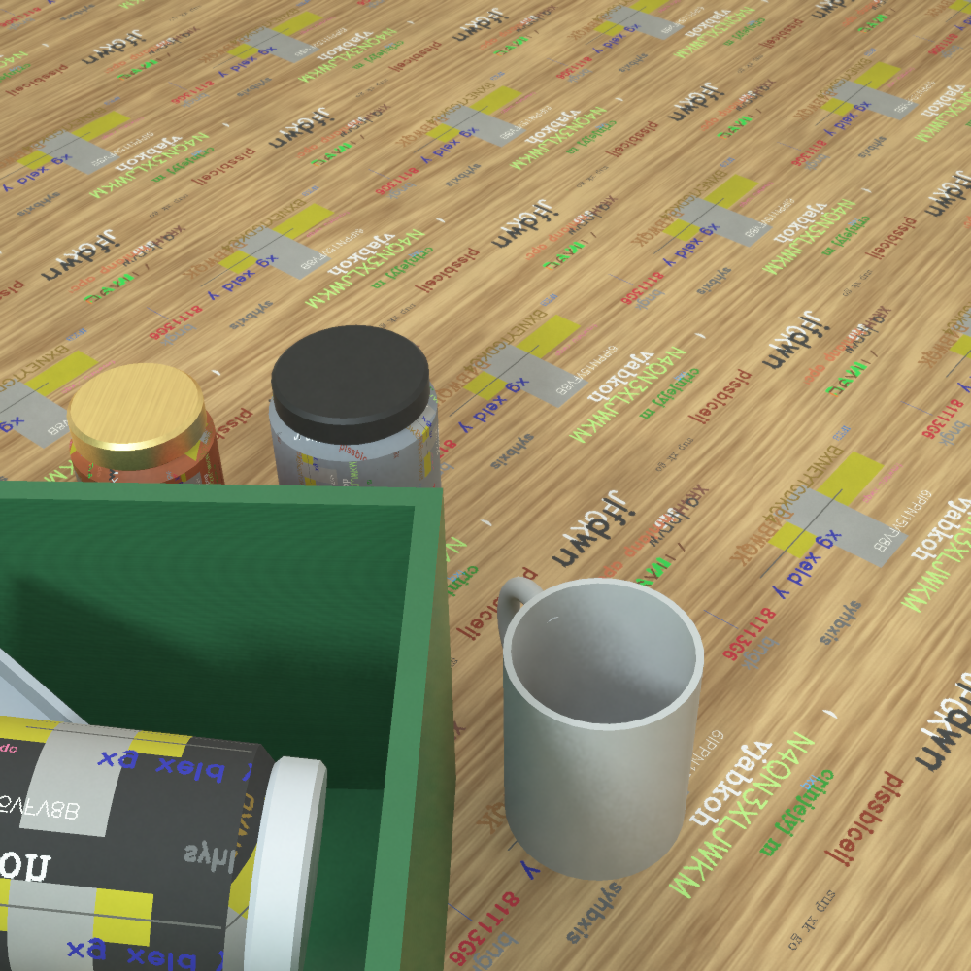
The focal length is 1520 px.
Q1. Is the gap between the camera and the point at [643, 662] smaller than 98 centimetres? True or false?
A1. True.

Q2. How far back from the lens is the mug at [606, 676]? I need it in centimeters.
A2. 63.9 centimetres.

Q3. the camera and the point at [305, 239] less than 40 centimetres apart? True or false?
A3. False.

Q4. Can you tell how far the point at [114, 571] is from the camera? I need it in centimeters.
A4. 55.9 centimetres.

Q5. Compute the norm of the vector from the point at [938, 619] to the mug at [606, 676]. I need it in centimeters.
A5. 17.9 centimetres.

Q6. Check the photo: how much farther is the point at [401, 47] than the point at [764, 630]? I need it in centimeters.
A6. 43.1 centimetres.

